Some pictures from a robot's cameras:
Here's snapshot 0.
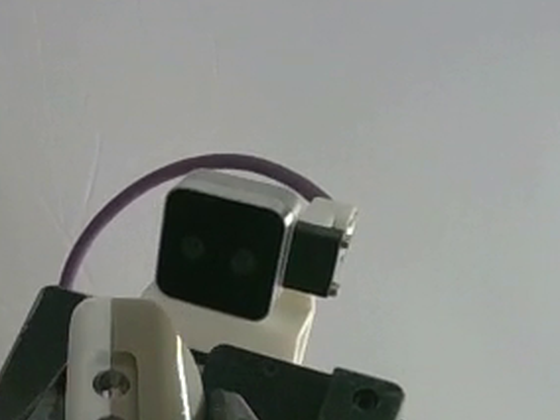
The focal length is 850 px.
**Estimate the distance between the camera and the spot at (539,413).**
34.9 in.

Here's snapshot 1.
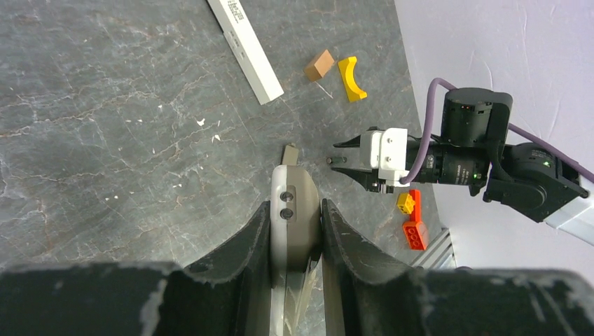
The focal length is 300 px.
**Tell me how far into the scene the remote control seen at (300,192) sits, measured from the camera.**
4.9 in.

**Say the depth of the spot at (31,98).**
9.5 in.

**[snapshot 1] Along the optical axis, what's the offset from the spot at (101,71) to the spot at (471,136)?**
2.7 in.

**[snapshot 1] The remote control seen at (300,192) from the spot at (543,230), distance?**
31.1 in.

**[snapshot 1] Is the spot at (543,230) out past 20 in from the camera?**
Yes.

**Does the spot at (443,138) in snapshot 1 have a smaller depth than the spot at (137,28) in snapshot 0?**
Yes.

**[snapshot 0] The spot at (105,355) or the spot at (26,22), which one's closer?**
The spot at (105,355).

